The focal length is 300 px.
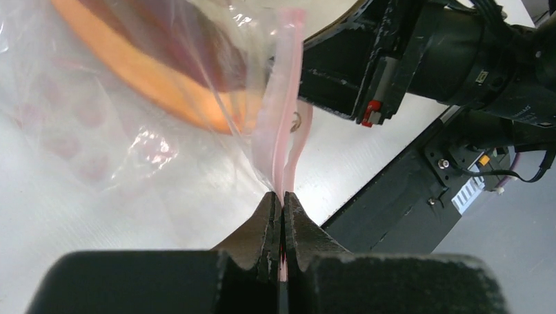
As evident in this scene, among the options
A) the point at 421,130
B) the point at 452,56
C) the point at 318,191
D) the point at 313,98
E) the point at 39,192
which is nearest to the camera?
the point at 452,56

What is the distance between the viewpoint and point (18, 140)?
25.8cm

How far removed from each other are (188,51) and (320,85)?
114mm

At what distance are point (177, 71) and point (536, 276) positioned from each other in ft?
1.962

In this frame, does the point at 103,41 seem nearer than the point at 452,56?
No

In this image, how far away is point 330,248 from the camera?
76mm

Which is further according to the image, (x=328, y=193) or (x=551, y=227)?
(x=551, y=227)

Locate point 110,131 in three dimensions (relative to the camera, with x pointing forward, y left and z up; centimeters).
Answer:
(26.9, 15.4, 2.3)

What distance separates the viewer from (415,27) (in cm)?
16.2

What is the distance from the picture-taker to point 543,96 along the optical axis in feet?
0.557

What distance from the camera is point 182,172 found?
293mm

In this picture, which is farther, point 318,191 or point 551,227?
point 551,227

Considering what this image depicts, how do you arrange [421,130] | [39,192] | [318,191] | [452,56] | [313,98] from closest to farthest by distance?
1. [452,56]
2. [313,98]
3. [39,192]
4. [318,191]
5. [421,130]

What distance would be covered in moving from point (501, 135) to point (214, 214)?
0.370 m

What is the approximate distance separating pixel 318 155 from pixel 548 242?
0.443 meters

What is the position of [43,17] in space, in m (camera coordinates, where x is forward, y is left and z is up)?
(0.248, 0.198, 0.118)

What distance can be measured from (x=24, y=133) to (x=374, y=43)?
0.974 ft

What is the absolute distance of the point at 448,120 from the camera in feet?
1.354

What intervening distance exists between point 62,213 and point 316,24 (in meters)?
0.334

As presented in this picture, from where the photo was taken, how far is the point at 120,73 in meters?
0.244

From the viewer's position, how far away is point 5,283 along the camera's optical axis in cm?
24.8

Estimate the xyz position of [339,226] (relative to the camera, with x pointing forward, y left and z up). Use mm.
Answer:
(348, -72, -85)

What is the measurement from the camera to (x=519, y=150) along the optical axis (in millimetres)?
345
